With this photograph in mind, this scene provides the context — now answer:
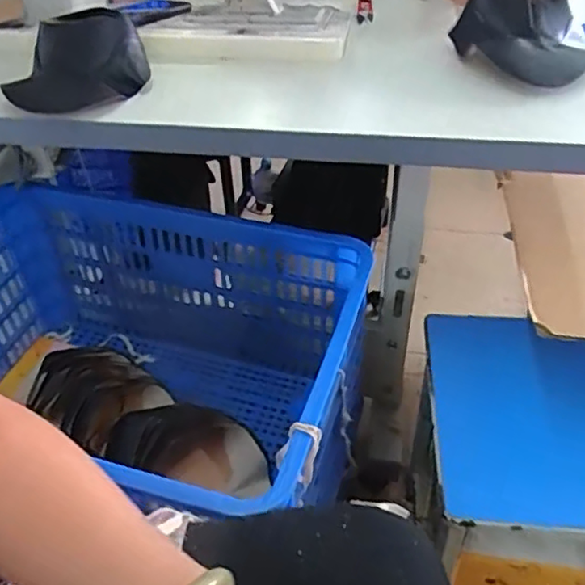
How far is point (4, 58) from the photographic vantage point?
912 millimetres

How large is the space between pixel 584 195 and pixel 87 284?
0.79 metres

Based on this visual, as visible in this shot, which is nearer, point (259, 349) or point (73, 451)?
point (73, 451)

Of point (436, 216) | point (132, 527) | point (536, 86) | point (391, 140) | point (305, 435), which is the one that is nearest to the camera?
point (132, 527)

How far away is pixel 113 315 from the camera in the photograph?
1087 mm

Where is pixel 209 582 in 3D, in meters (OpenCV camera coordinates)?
(-0.046, 0.161, 0.345)

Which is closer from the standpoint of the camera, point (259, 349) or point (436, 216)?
point (259, 349)

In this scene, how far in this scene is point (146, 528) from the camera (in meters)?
0.37

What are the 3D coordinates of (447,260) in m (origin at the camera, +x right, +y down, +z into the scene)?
(0.447, -0.092, 1.788)

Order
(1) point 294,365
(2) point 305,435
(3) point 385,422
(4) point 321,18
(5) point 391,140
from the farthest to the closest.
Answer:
(3) point 385,422 → (1) point 294,365 → (4) point 321,18 → (5) point 391,140 → (2) point 305,435

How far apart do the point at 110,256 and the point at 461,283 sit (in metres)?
1.12

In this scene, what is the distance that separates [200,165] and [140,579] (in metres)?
1.01

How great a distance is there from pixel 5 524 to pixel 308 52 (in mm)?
682

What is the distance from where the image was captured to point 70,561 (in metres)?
0.35

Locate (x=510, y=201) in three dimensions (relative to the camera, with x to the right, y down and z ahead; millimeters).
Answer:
(312, -130, 885)

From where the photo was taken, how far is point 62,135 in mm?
747

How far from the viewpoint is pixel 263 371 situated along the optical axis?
3.339ft

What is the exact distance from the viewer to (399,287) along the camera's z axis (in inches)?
38.47

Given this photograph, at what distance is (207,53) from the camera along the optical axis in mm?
853

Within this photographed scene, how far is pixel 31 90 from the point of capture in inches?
28.90

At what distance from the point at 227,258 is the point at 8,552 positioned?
58.4cm

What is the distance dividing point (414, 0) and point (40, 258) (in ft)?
2.48

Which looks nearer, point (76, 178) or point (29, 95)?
point (29, 95)
